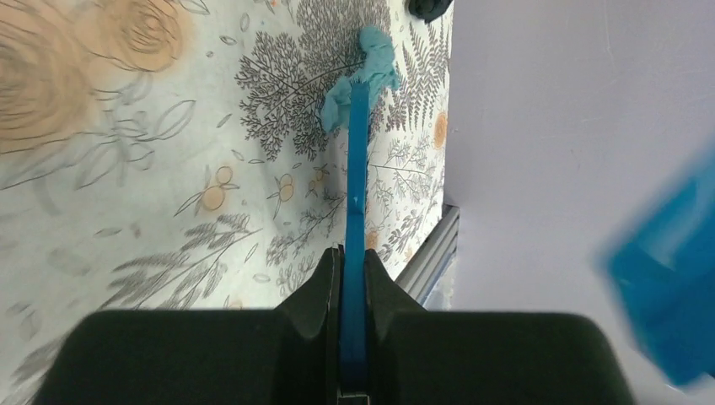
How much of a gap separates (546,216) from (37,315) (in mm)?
525

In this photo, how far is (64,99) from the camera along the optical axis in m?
0.103

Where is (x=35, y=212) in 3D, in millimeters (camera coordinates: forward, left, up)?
(103, 93, -2)

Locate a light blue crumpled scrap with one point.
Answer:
(362, 77)

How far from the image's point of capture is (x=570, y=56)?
397 millimetres

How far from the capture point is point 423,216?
1.353 ft

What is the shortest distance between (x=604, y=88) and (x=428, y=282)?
303 millimetres

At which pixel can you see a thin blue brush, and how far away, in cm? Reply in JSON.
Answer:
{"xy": [357, 168], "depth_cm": 15.3}

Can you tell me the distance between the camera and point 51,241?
0.107m

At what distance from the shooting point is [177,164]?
13.8 centimetres

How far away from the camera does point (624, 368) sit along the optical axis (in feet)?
1.782

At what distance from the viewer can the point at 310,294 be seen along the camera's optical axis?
0.304 feet

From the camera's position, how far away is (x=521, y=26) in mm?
405

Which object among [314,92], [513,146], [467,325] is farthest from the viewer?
[513,146]

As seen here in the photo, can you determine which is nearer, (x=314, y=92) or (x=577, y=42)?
(x=314, y=92)

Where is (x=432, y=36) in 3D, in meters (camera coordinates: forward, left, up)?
(0.332, -0.067, 0.156)

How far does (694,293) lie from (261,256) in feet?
0.677

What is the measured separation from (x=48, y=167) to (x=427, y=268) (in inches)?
16.19

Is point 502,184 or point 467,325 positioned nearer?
point 467,325
